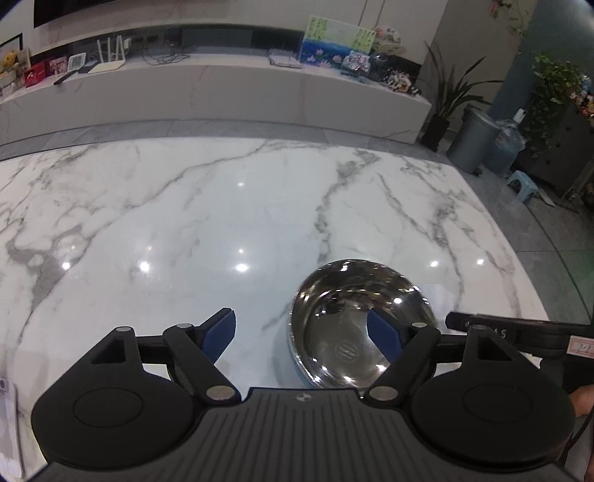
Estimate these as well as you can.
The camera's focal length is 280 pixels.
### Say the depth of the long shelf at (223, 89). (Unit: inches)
Approximately 45.8 inches.

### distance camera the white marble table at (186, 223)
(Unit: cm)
Roughly 32.0 centimeters from the viewpoint.

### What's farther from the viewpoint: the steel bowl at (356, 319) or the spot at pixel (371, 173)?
My answer is the spot at pixel (371, 173).

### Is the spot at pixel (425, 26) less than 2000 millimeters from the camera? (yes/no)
Yes

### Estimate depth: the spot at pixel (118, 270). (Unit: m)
That's 0.257 meters.

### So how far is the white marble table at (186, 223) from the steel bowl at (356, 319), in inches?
~9.0 inches

